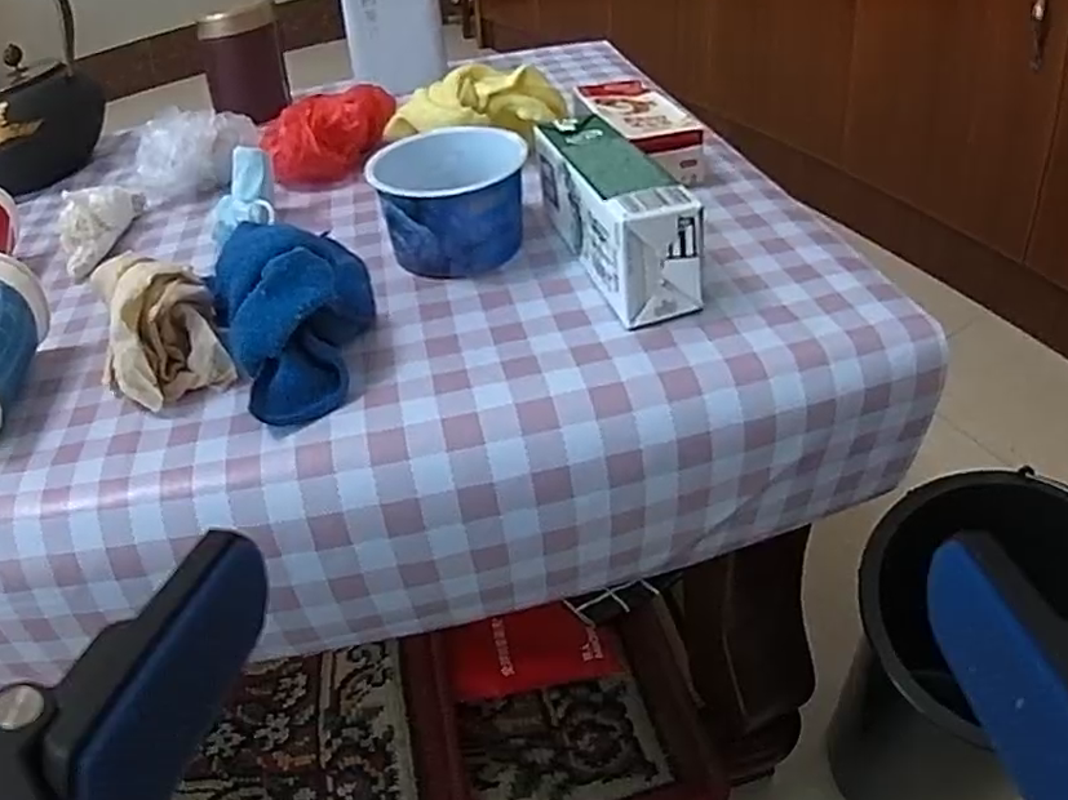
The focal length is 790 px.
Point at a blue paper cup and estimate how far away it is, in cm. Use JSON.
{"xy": [443, 227], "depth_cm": 36.5}
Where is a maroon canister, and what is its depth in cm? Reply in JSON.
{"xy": [242, 40], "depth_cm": 57.0}
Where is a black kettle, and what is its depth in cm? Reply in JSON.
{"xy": [27, 133], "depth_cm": 50.1}
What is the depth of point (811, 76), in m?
1.299
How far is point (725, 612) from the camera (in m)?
0.465
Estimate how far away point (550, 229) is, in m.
0.424
